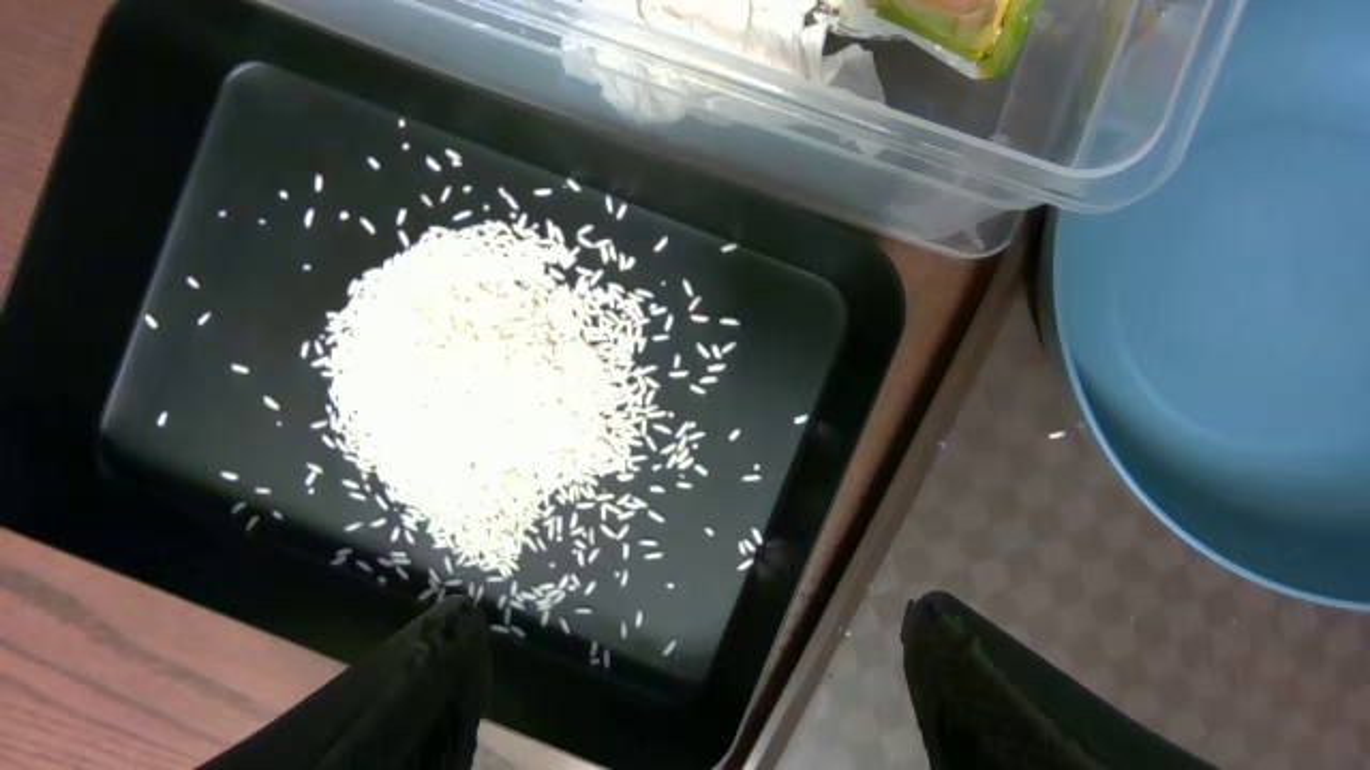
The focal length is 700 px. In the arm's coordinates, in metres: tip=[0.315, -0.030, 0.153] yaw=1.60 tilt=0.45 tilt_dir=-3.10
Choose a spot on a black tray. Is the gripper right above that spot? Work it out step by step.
Black tray: pixel (120, 499)
Where the gripper would land: (688, 476)
Gap right in the picture ≈ -0.215 m
Gap up in the picture ≈ -0.013 m
Picture right, in the arm's axes = (cos(yaw), sin(yaw)) = (cos(1.60), sin(1.60)) = (-0.029, 1.000)
Picture up, in the arm's axes = (-sin(yaw), cos(yaw)) = (-1.000, -0.029)
Move = gap right × picture right + gap up × picture up = -0.215 × (-0.029, 1.000) + (-0.013) × (-1.000, -0.029) = (0.019, -0.215) m
Goal = tip + move = (0.315, -0.030) + (0.019, -0.215) = (0.334, -0.245) m
Length of the move = √(0.019² + (-0.215)²) = 0.216 m
Lined up (within 0.02 m)? 0.216 ≥ 0.02, so no
